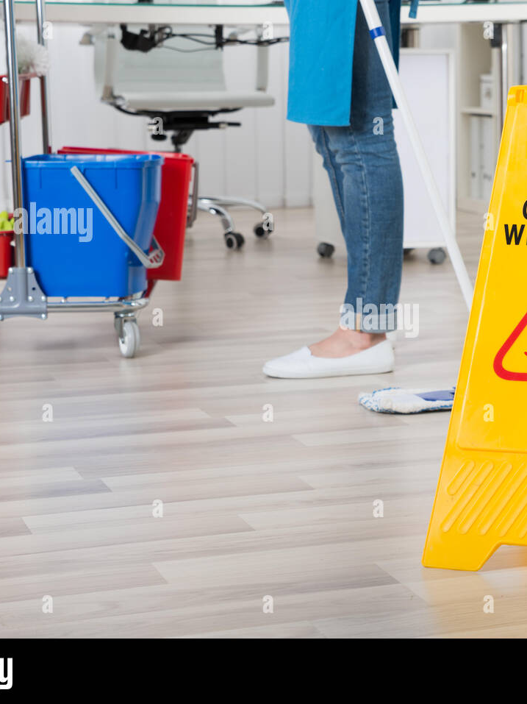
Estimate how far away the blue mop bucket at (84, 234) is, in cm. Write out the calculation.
Opposite edges: (92, 155), (92, 297)
True span ≈ 26.2 cm
Span in the image = 297 − 155 = 142 px
Focal length ≈ 1190 px
Distance from the camera = focal length × true span / span in the image = 1190 × 26.2 / 142 = 219.6 cm
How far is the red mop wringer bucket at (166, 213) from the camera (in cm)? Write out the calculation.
Opposite edges: (58, 153), (185, 154)
True span ≈ 25.8 cm
Span in the image = √((185 − 58)² + (154 − 153)²) = 127 px
Distance from the camera = focal length × true span / span in the image = 1190 × 25.8 / 127 = 241.7 cm
